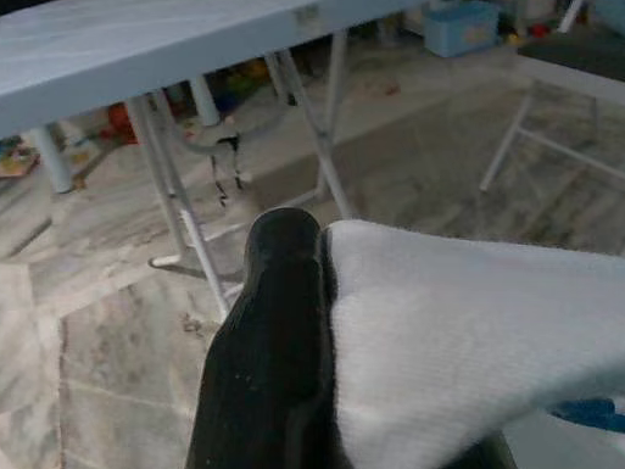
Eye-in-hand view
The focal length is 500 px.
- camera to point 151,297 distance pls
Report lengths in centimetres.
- That's 126.5cm.
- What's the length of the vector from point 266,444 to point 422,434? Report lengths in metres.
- My estimate is 0.021m.
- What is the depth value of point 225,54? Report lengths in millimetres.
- It's roughly 514mm from the lens.
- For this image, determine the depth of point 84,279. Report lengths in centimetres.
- Around 137.2cm.
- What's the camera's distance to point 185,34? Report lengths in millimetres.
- The camera is 501mm from point 185,34.
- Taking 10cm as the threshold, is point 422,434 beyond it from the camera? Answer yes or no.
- no
